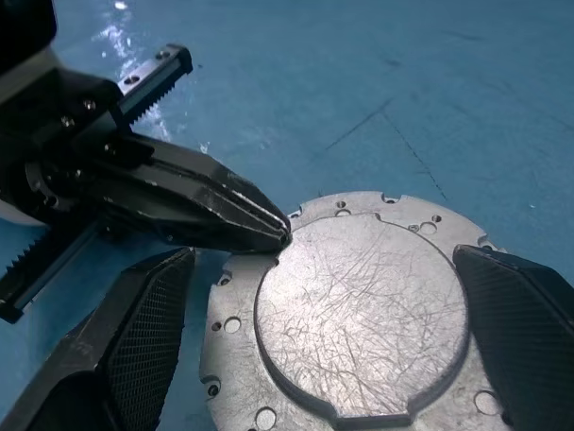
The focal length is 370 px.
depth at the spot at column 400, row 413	8 centimetres.
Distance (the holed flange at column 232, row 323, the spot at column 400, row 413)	5 centimetres.
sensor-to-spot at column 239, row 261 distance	12 centimetres.
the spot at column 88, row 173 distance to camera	13 centimetres.
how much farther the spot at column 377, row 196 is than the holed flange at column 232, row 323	2 centimetres.
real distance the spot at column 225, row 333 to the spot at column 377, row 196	6 centimetres.
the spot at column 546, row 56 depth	24 centimetres.
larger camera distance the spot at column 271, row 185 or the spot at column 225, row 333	The spot at column 271, row 185.
